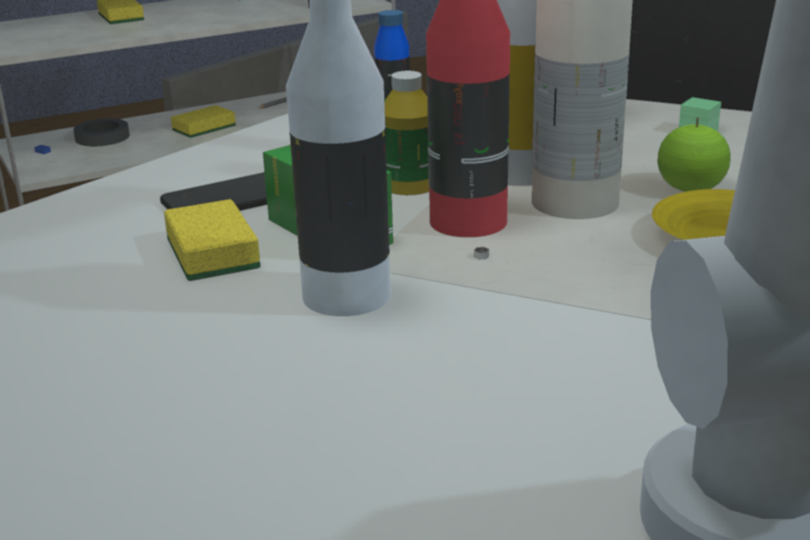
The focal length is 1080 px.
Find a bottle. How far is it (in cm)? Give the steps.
Location: (407, 135)
Edge pixels: (405, 71), (407, 195)
Span in the image = √((407 - 405)² + (195 - 71)²) = 124 px
True span ≈ 12.7 cm
Depth = focal length × true span / span in the image = 1080 × 12.7 / 124 = 110.6 cm
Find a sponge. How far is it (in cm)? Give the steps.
Location: (212, 240)
Edge pixels: (171, 246), (254, 232)
Span in the image = √((254 - 171)² + (246 - 232)²) = 84 px
True span ≈ 8.1 cm
Depth = focal length × true span / span in the image = 1080 × 8.1 / 84 = 104.1 cm
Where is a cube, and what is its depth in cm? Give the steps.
Location: (700, 110)
Edge pixels: (680, 111), (719, 115)
Span in the image = √((719 - 680)² + (115 - 111)²) = 39 px
True span ≈ 4.5 cm
Depth = focal length × true span / span in the image = 1080 × 4.5 / 39 = 124.6 cm
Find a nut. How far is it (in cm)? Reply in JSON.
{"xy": [481, 253], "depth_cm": 97.5}
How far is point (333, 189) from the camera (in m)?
0.840
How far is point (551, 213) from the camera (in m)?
1.063
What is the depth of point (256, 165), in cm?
121.7
